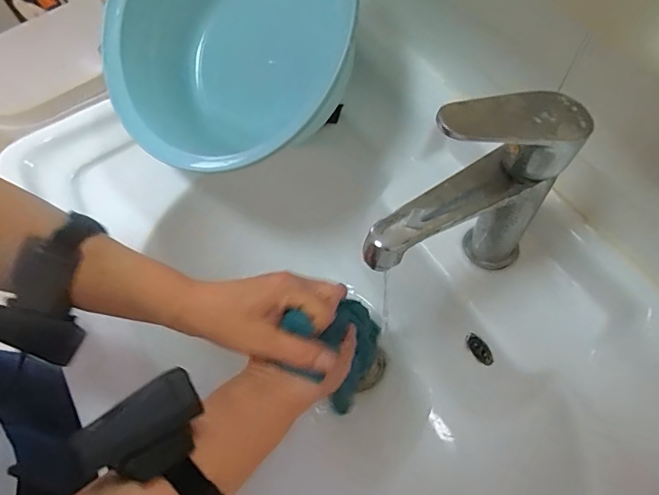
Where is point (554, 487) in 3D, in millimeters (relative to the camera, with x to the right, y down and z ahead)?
(209, 222, 420)

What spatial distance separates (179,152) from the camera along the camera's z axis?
45.7cm

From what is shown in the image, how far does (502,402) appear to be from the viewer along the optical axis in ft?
1.543

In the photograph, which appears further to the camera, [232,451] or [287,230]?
[287,230]

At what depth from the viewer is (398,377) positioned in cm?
53.6

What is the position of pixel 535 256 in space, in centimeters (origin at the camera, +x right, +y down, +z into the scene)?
(20.0, 0.9, 44.0)

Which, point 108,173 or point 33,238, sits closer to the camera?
point 33,238

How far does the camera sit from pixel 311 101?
1.701 feet

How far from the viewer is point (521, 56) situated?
393mm

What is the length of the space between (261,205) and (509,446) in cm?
37.0

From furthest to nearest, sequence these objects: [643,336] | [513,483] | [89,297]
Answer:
[513,483]
[643,336]
[89,297]

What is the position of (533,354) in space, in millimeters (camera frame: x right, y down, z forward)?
(185, 96, 409)

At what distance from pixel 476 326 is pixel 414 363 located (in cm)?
12.3

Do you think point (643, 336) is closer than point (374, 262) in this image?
No

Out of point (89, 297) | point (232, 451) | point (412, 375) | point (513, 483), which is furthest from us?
point (412, 375)

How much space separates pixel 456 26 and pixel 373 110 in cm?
12.7

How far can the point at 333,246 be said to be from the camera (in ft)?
1.732

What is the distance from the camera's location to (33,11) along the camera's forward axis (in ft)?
5.391

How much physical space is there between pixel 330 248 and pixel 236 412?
0.251 m

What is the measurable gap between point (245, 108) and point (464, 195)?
0.326m

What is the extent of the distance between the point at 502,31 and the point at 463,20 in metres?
0.051

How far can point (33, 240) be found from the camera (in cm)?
31.0

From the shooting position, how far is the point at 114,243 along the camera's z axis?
0.340 metres
